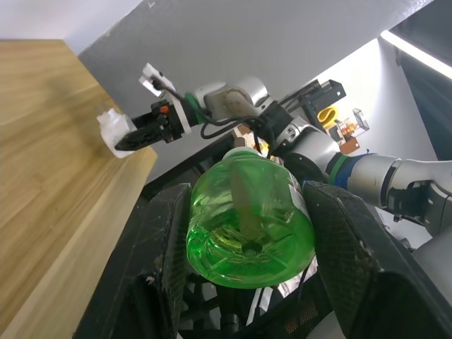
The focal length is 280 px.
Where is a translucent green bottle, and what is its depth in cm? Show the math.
Position in the image: (250, 236)
Edge pixels: (191, 217), (308, 217)
Span in pixels = 308 - 191 = 117 px
Physical span ≈ 3.6 cm
Depth = focal length × physical span / span in pixels = 280 × 3.6 / 117 = 8.6 cm
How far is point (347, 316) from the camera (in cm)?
6.7
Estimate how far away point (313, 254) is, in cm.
9.2
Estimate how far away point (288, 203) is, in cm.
8.2
